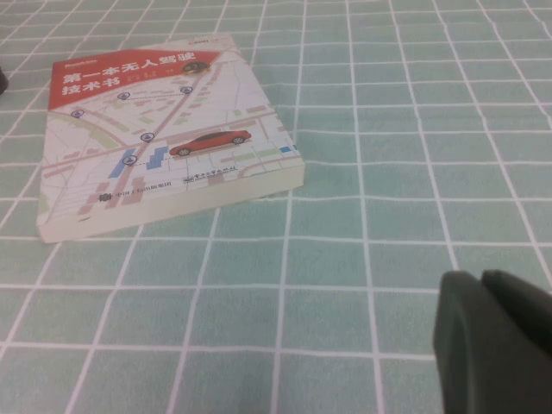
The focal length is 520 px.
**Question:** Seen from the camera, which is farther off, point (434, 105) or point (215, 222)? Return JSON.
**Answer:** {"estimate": "point (434, 105)"}

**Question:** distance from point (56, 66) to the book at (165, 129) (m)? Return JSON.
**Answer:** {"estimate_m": 0.176}

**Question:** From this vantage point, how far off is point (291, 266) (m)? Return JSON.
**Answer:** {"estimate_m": 0.301}

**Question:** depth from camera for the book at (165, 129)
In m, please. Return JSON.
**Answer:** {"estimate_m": 0.394}

